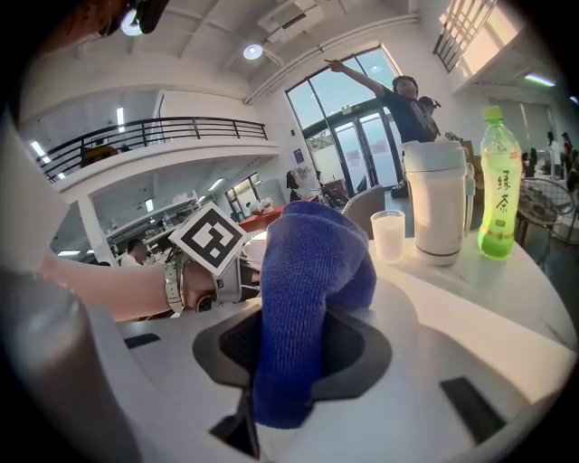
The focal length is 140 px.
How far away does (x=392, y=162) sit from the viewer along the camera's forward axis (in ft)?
9.960

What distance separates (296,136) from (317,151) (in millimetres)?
849

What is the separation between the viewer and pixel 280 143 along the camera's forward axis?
4253 mm

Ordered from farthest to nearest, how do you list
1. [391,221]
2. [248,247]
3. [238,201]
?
[238,201], [248,247], [391,221]

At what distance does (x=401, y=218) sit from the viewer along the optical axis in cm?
18.5

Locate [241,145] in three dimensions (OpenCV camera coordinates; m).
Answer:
(-1.422, -2.381, 3.246)

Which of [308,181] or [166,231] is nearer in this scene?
[166,231]

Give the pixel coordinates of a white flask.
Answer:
[437,203]

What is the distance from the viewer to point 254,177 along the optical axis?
559.9cm

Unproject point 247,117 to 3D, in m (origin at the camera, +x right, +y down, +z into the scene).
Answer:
(-1.579, -3.985, 3.783)

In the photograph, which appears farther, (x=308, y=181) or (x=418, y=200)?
(x=308, y=181)

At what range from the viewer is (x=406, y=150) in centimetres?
13.9

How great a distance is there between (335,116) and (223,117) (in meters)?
3.377

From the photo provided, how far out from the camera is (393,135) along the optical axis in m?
2.668

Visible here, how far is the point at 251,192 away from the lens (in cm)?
613.3

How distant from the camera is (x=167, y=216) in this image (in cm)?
200.8

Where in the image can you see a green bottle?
(498,190)

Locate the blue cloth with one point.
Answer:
(308, 263)

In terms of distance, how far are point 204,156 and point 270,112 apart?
307.8 cm

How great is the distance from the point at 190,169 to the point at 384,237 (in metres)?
4.203
